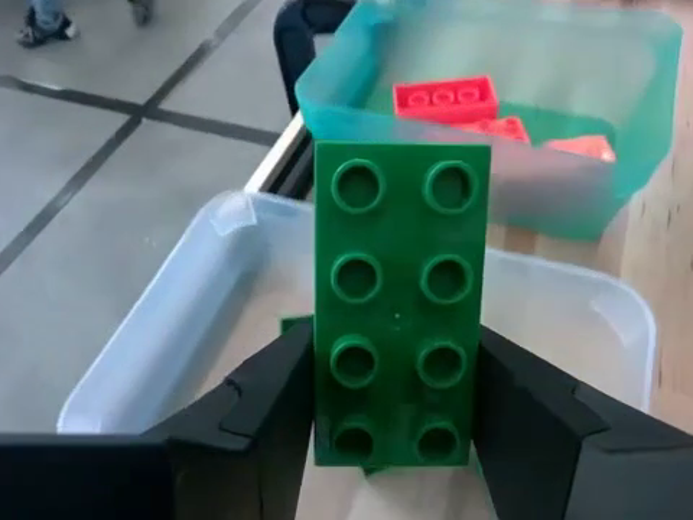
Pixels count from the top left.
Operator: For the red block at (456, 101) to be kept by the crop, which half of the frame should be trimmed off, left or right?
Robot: left
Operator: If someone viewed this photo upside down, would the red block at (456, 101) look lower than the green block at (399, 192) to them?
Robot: yes
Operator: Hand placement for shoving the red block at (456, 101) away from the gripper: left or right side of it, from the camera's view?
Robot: left
